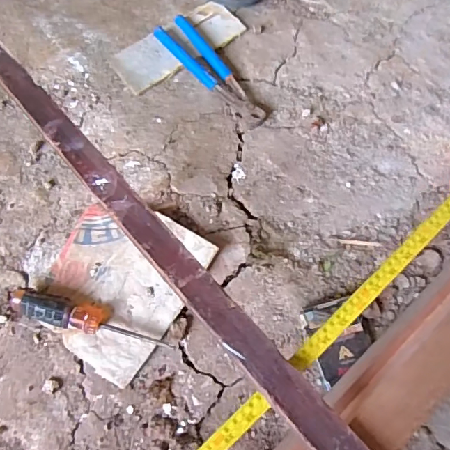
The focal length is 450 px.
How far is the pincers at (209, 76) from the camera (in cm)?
69.6
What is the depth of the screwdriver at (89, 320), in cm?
52.4
